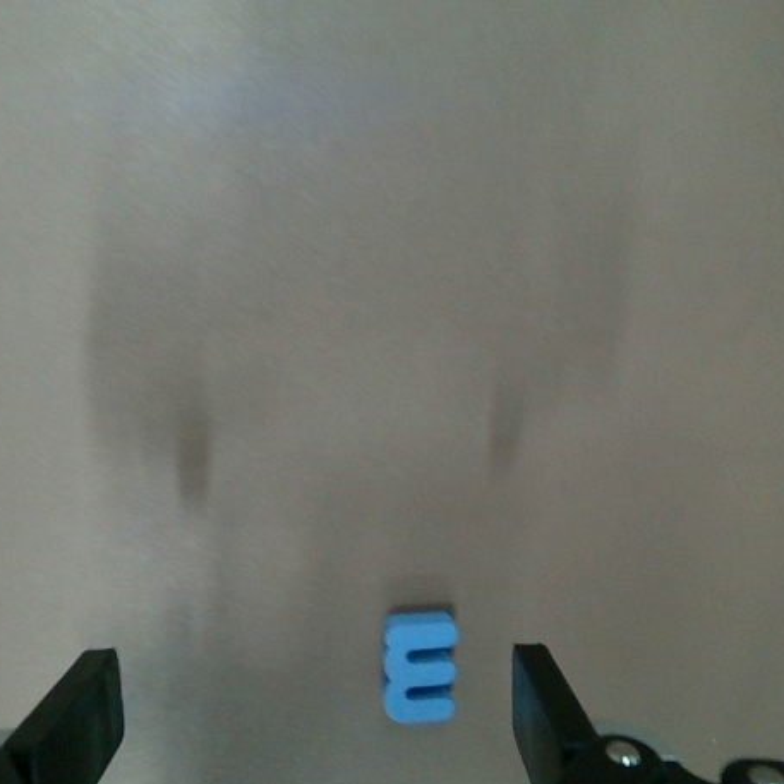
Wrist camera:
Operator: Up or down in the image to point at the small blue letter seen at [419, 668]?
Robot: down
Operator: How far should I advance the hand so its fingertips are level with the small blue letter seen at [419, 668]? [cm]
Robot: 4.6 cm
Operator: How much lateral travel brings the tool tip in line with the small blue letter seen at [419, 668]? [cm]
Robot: 3.0 cm to the right
